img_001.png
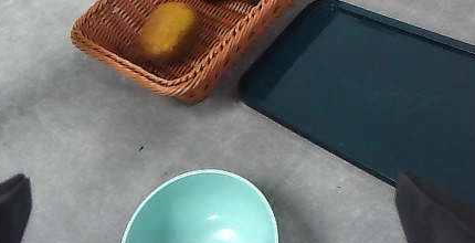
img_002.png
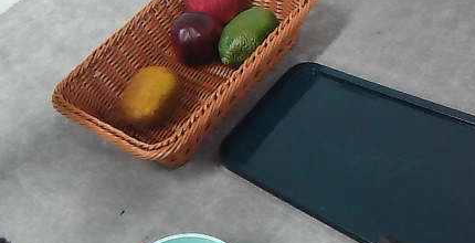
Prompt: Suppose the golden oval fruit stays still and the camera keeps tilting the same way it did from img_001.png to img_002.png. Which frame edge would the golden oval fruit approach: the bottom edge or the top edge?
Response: the bottom edge

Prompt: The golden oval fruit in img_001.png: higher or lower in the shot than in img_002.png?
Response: higher

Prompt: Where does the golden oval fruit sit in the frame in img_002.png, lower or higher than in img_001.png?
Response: lower

